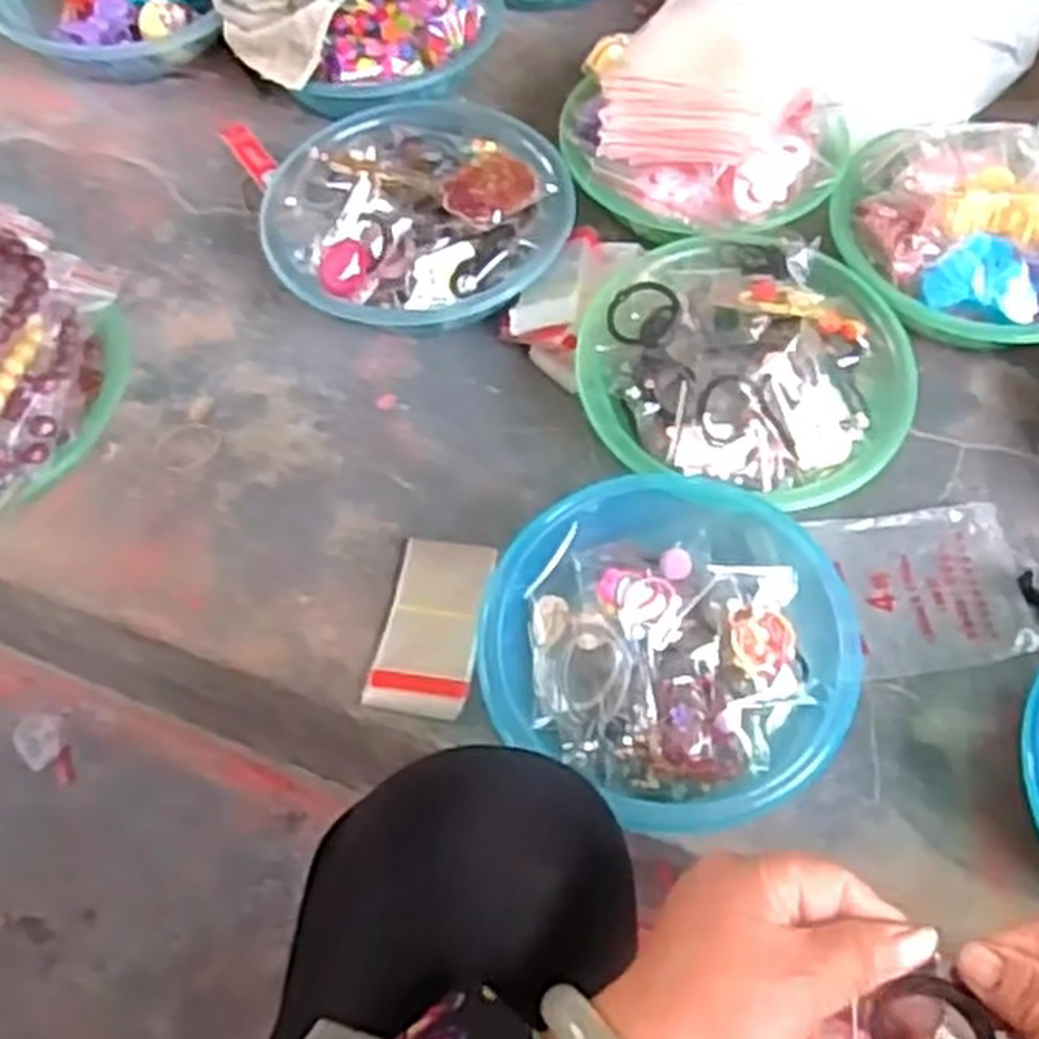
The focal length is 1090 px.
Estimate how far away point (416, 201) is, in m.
0.840
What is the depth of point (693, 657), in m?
0.647
